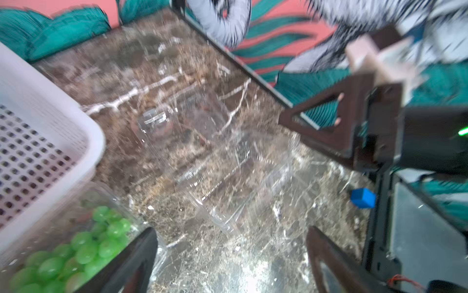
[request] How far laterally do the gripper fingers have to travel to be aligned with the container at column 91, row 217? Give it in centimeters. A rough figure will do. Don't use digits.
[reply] twenty centimetres to the left
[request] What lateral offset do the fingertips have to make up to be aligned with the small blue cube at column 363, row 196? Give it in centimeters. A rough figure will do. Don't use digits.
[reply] twenty-nine centimetres to the right
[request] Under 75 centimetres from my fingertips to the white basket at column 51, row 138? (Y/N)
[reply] Y
